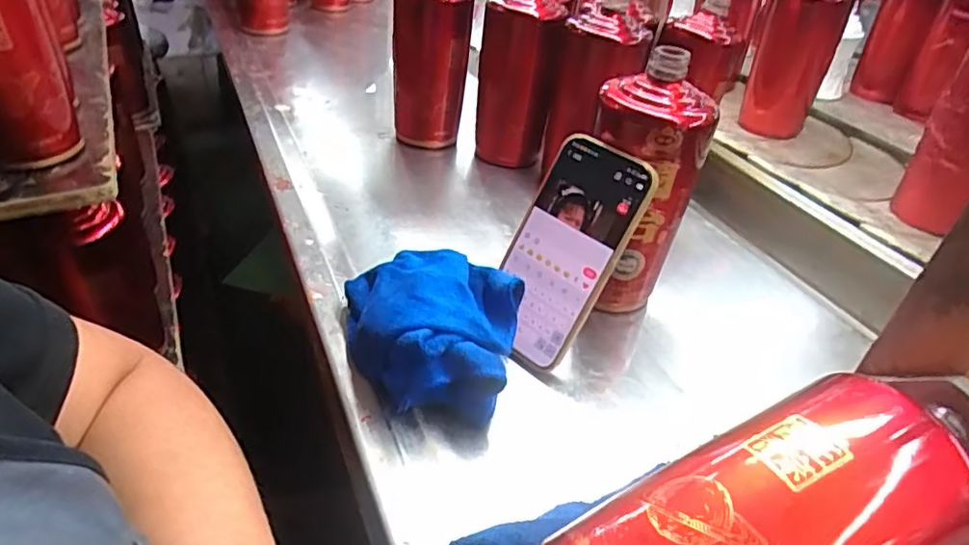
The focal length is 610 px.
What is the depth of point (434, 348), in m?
0.392
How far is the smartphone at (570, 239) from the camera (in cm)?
42.6
